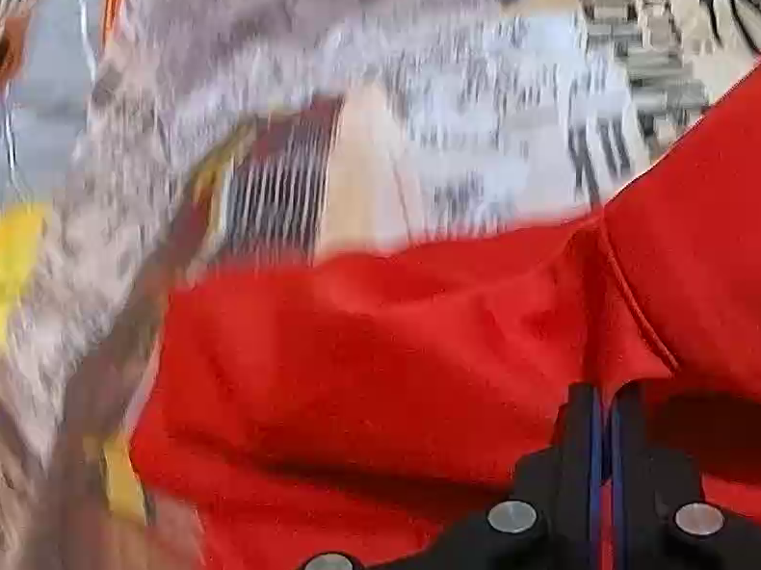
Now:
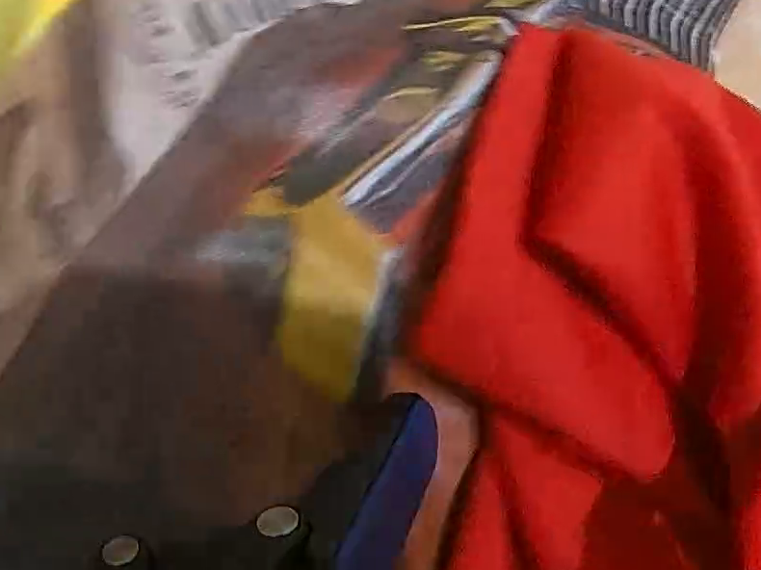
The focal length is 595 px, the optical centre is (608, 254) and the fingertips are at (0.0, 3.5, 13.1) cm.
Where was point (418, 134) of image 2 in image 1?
[141, 384]
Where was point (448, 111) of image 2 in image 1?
[149, 366]
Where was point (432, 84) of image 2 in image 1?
[141, 355]
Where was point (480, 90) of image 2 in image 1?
[159, 347]
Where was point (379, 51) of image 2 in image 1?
[119, 349]
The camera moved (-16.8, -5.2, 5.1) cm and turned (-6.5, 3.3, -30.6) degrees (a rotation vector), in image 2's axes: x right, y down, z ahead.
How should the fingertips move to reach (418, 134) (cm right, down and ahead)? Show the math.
Match in image 1: (141, 384)
Lens distortion: too large to triangulate
Depth by eye ≈ 13.8 cm
Right of the camera ≈ -4.7 cm
Down from the camera ≈ -2.9 cm
Offset = (right, down, depth) - fingertips = (-4.7, -2.9, 13.8) - (0.0, 3.5, 13.1) = (-4.7, -6.4, 0.7) cm
Would closing now pinch that exact spot? no
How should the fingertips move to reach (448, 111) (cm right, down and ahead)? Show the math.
Match in image 1: (149, 366)
Lens distortion: too large to triangulate
Depth by eye ≈ 14.4 cm
Right of the camera ≈ -4.1 cm
Down from the camera ≈ -3.6 cm
Offset = (right, down, depth) - fingertips = (-4.1, -3.6, 14.4) - (0.0, 3.5, 13.1) = (-4.1, -7.1, 1.3) cm
Would closing now pinch that exact spot? no
